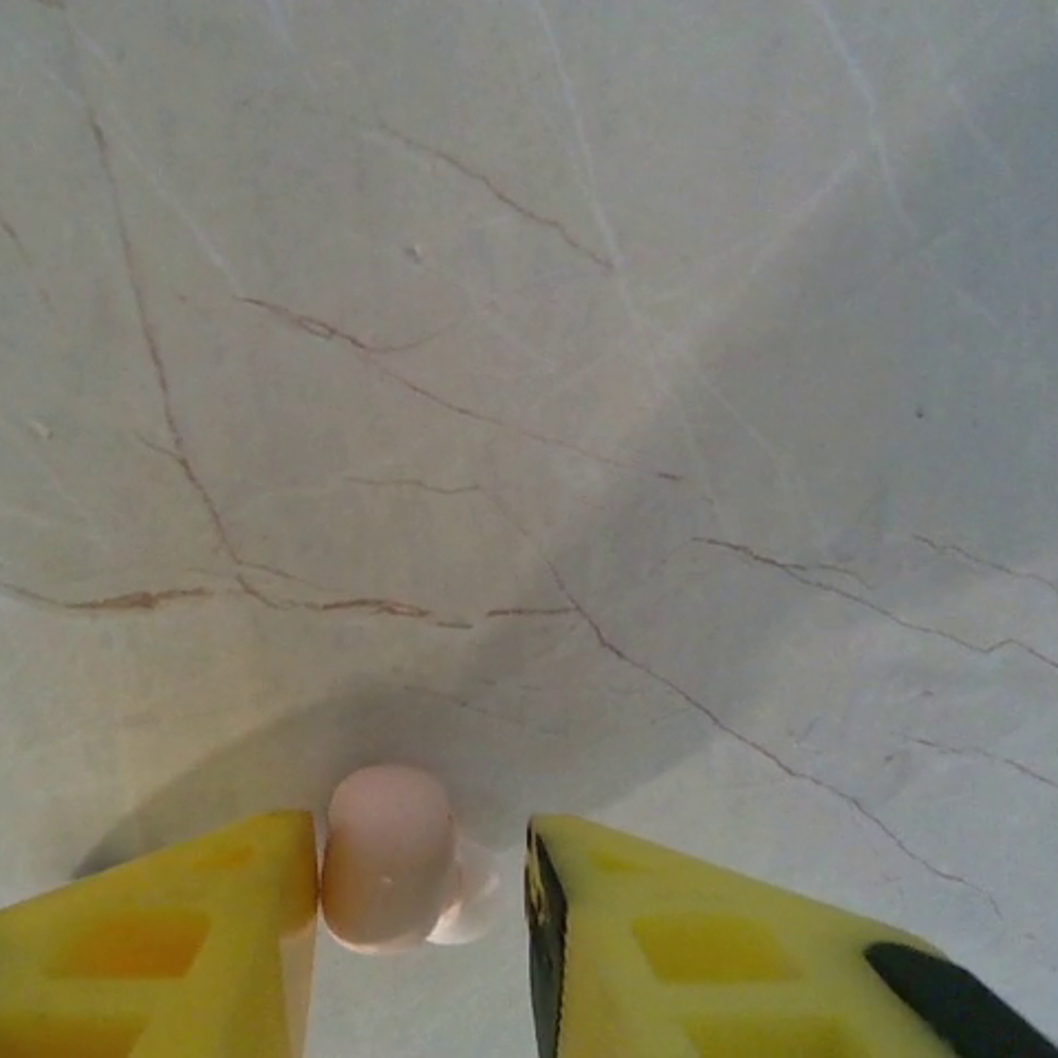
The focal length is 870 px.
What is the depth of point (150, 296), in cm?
7.1
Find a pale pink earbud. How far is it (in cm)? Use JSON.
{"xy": [384, 849], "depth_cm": 9.1}
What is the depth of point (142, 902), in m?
0.07
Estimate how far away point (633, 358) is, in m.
0.08
